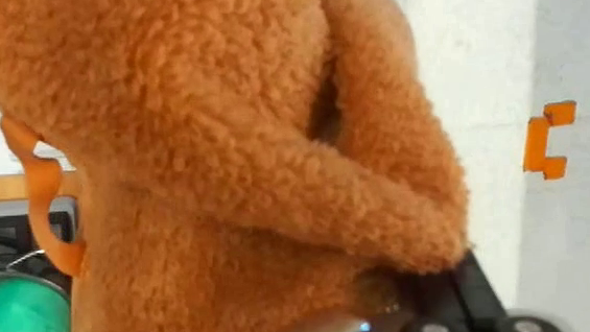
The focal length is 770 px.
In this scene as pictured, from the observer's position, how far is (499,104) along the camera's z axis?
147.3cm

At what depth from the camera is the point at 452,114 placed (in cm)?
144.7

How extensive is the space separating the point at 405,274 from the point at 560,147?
4.881 ft

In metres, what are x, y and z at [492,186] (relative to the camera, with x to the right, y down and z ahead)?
(0.395, 0.041, 1.519)

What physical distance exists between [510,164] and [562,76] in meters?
0.20

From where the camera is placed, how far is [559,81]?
1.50 metres

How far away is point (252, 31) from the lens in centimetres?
15.3

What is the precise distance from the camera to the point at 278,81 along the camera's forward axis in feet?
0.51

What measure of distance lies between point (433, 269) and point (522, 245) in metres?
1.51

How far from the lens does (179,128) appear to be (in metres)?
0.14

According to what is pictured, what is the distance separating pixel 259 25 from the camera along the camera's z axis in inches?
6.05

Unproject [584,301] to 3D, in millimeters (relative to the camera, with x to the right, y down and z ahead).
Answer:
(651, 304, 1681)

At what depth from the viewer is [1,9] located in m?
0.15

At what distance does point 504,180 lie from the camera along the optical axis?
4.996 feet

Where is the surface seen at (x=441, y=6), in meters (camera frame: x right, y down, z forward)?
(0.262, -0.283, 1.383)
